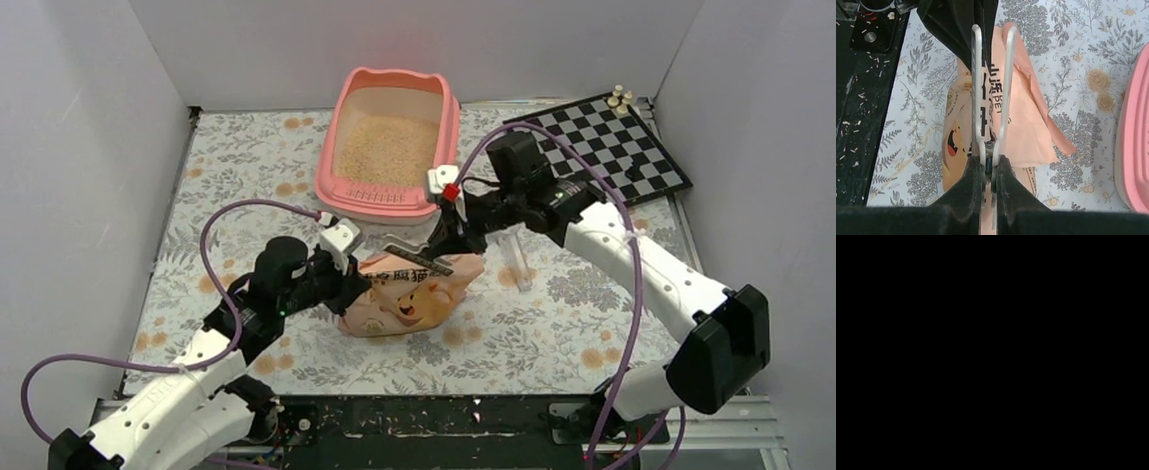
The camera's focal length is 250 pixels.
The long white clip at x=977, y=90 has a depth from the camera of 0.131 meters.
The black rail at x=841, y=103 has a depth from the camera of 0.397 meters.
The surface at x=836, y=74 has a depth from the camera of 0.412 meters.
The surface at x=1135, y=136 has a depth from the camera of 0.301 meters.
